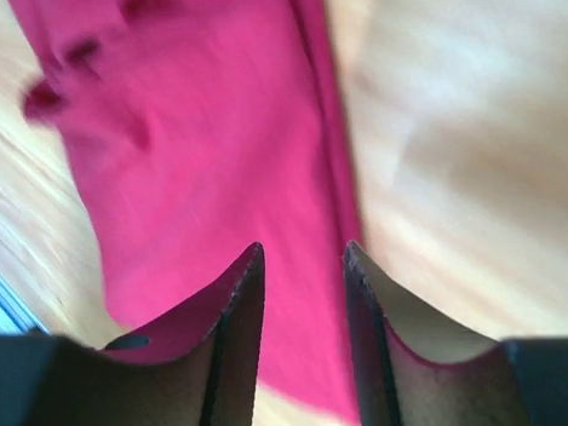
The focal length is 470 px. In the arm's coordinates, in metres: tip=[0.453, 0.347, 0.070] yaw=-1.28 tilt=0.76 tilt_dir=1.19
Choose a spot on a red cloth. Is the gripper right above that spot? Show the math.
Red cloth: pixel (172, 15)
Where the gripper would land: (378, 201)
Offset right in the picture ~ -0.096 m
Offset up in the picture ~ 0.066 m
Picture right, in the arm's axes = (cos(yaw), sin(yaw)) = (cos(-1.28), sin(-1.28)) = (0.287, -0.958)
Picture up, in the arm's axes = (-sin(yaw), cos(yaw)) = (0.958, 0.287)
Move = offset right * picture right + offset up * picture up = -0.096 * (0.287, -0.958) + 0.066 * (0.958, 0.287) = (0.036, 0.111) m
Target = tip + move = (0.453, 0.347) + (0.036, 0.111) = (0.489, 0.458) m
Length of the move = sqrt(0.036**2 + 0.111**2) = 0.117 m
Lined up (within 0.02 m)? 0.117 >= 0.02, so no
